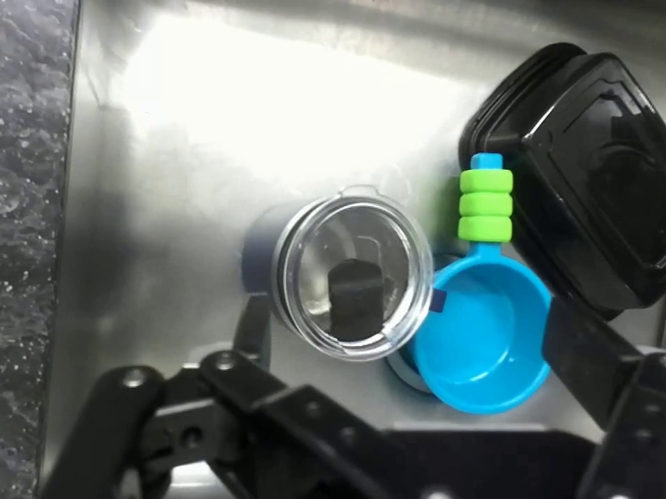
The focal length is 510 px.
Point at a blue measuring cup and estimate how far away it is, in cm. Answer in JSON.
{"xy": [483, 333], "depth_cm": 40.6}
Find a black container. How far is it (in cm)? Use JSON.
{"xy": [609, 187], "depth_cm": 37.6}
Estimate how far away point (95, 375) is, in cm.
32.5
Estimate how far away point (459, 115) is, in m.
0.391
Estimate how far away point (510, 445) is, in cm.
9.2
